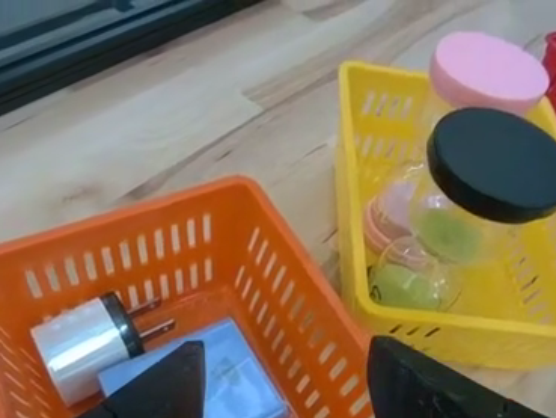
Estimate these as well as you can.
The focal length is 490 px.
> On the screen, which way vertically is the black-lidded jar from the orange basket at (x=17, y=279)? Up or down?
up
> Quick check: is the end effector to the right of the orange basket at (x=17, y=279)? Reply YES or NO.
YES
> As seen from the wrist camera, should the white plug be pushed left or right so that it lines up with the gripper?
right
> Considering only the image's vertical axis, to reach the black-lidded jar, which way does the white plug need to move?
up
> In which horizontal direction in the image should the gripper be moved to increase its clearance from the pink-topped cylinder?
left
